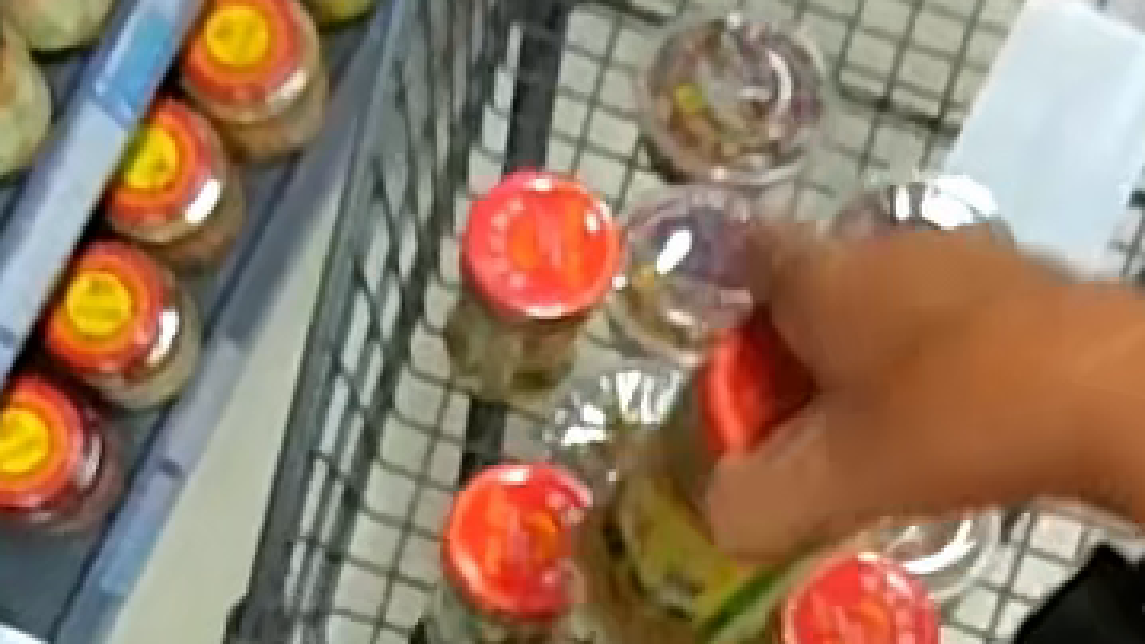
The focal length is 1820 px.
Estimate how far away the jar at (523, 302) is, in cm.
81.2
